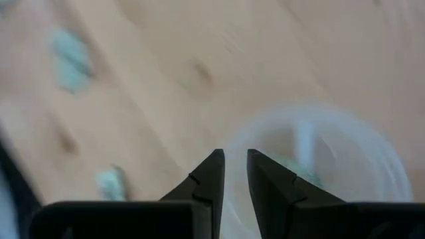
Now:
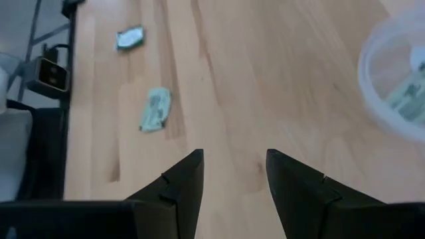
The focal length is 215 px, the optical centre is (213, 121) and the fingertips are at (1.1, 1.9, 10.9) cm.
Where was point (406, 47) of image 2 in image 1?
out of view
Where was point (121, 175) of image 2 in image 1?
[79, 149]
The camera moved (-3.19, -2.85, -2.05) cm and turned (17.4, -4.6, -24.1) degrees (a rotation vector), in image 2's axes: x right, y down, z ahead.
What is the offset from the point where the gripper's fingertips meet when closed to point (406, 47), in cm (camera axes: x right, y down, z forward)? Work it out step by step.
In image 1: out of view, so can't triangulate
Depth by eye ~ 18.5 cm
Right of the camera ~ 16.8 cm
Down from the camera ~ -6.5 cm
From the fingertips = (right, down, depth) - fingertips = (16.8, -6.5, 18.5) - (1.1, 1.9, 10.9) = (15.7, -8.4, 7.6) cm
Between the fingers? no
